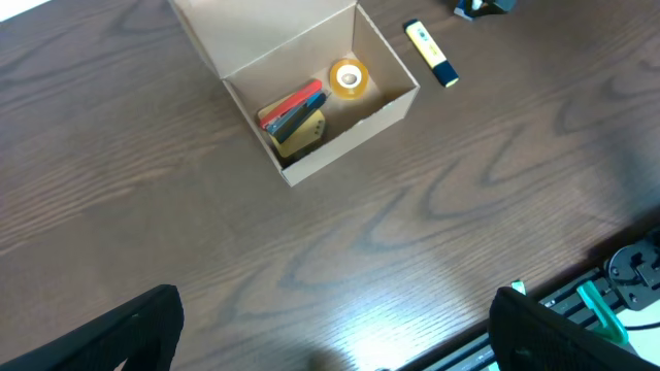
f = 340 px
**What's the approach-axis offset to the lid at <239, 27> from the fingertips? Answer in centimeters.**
Approx. 38.7 cm

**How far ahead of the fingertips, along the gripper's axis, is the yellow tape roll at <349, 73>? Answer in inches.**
Approx. 17.2 in

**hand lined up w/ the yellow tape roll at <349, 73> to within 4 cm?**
Yes

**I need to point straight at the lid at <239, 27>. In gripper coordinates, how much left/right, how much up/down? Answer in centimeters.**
Left by 11.5 cm, up by 6.7 cm

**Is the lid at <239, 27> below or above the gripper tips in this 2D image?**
Above

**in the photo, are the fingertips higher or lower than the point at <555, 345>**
Higher

